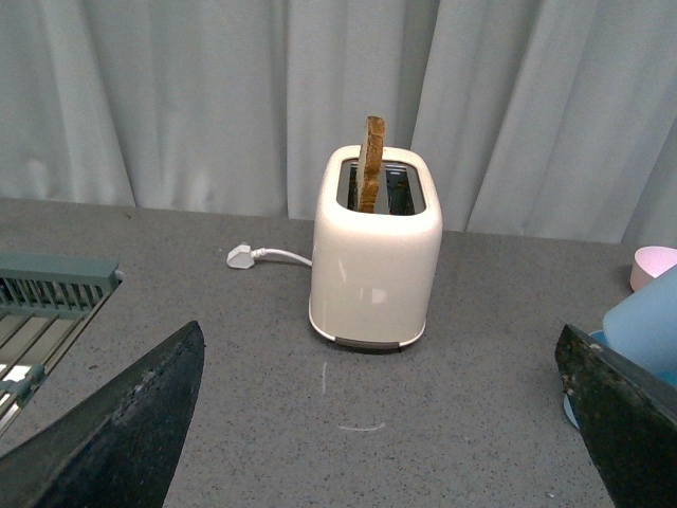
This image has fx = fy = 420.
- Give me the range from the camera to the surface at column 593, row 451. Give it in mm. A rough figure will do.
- 87 millimeters.
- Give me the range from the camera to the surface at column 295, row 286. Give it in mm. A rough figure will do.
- 576 millimeters.
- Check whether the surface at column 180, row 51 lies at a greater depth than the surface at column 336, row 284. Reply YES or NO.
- YES.
